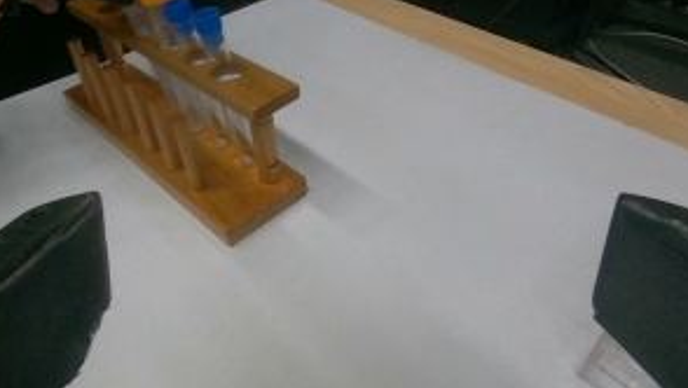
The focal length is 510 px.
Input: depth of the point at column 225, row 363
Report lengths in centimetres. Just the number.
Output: 25.6
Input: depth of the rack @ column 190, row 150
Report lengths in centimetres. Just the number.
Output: 30.9
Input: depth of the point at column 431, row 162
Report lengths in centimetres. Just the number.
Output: 37.2
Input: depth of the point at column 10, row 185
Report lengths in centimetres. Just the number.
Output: 35.5
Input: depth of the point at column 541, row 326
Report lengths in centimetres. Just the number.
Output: 27.5
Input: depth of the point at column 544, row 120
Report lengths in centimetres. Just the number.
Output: 40.8
